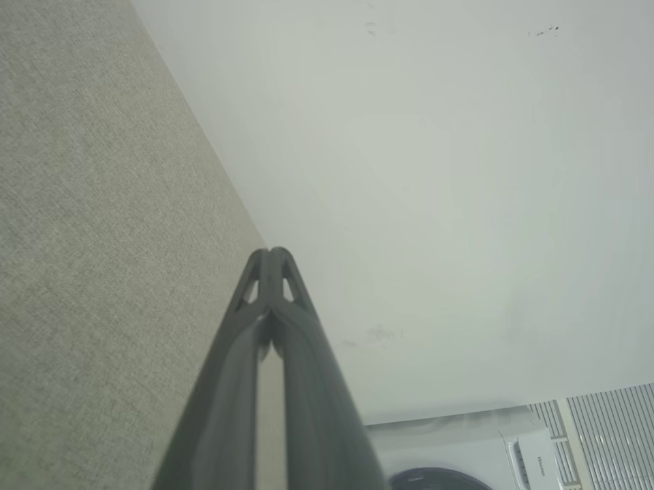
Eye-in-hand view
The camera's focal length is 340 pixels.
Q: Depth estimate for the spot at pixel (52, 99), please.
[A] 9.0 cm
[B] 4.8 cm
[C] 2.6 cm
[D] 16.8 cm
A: D
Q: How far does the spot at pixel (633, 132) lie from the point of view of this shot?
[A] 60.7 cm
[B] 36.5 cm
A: A
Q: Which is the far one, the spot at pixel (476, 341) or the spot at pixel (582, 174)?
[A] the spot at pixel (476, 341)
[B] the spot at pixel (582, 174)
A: A
